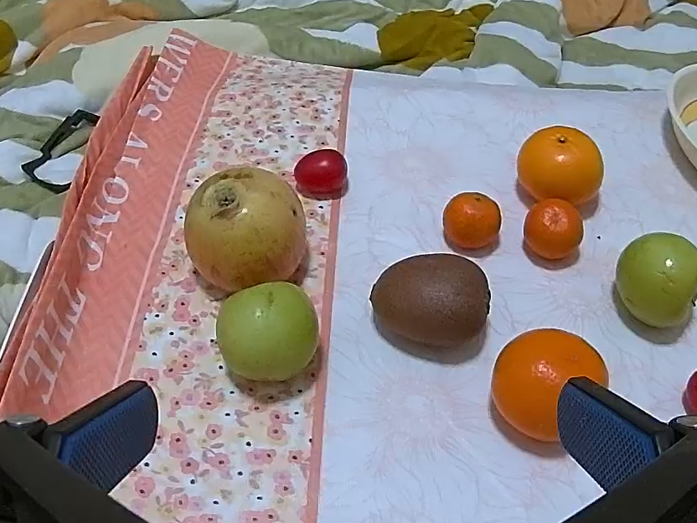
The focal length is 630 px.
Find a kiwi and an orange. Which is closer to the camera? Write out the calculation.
Kiwi: at (433, 300), depth ~ 32.1 cm
Orange: at (531, 371), depth ~ 28.5 cm
Comparison: 28.5 < 32.1
Answer: orange
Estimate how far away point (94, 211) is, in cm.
39.5
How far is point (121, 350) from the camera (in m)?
0.335
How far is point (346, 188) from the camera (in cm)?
42.5
